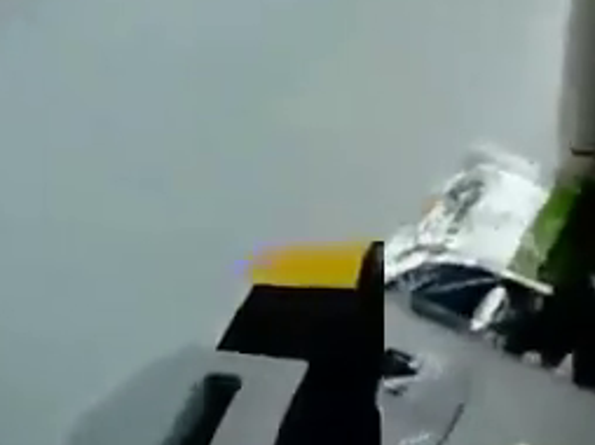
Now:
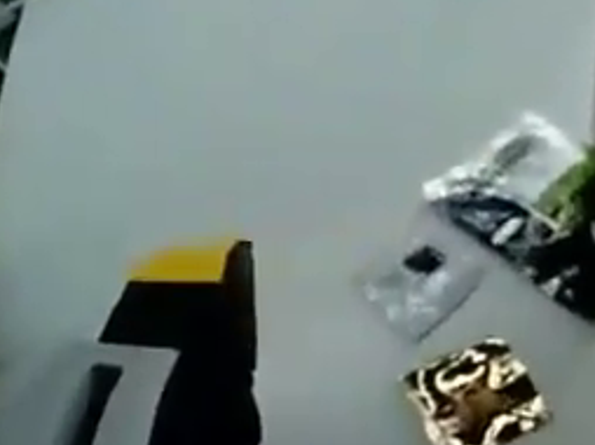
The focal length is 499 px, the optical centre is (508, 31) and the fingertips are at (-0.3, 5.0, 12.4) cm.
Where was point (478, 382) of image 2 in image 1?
out of view
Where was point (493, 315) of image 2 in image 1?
[502, 421]
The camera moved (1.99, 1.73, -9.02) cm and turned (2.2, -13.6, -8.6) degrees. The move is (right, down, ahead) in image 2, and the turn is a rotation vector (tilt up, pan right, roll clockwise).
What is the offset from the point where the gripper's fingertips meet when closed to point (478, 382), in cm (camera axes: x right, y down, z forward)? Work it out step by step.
In image 1: out of view, so can't triangulate
Estimated depth ≈ 21.4 cm
Right of the camera ≈ -1.6 cm
Down from the camera ≈ 18.4 cm
Offset = (right, down, depth) - fingertips = (-1.6, 18.4, 21.4) - (-0.3, 5.0, 12.4) = (-1.3, 13.4, 9.0) cm
Would the fingertips close on that exact spot? no
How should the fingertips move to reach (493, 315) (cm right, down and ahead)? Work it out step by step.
In image 1: (502, 421)
Lens distortion: too large to triangulate
Estimated depth ≈ 25.2 cm
Right of the camera ≈ -0.9 cm
Down from the camera ≈ 16.2 cm
Offset = (right, down, depth) - fingertips = (-0.9, 16.2, 25.2) - (-0.3, 5.0, 12.4) = (-0.6, 11.2, 12.8) cm
Would the fingertips close on that exact spot? no
